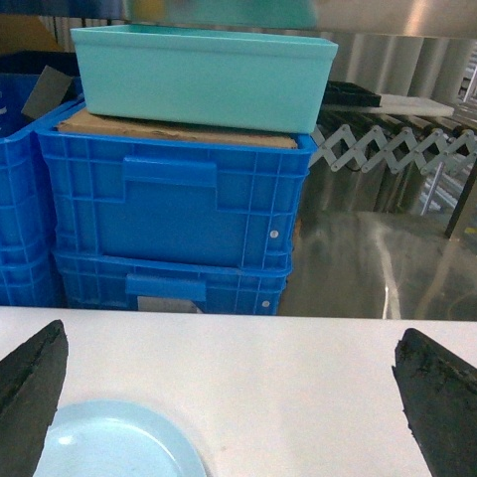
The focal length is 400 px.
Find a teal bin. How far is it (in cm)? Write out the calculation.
Pixel: (204, 75)
Endpoints: (79, 68), (325, 87)
Apparent size = sqrt((325 - 79)^2 + (87 - 68)^2) = 247 px
Actual size ≈ 30.1 cm
Distance = focal length * actual size / apparent size = 400 * 30.1 / 247 = 48.7 cm
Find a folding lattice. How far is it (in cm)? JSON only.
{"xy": [388, 149], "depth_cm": 115.8}
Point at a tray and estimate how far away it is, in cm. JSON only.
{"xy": [120, 441], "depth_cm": 33.8}
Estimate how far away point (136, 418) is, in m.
0.352
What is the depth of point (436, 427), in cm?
8.4
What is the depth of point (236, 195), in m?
0.459
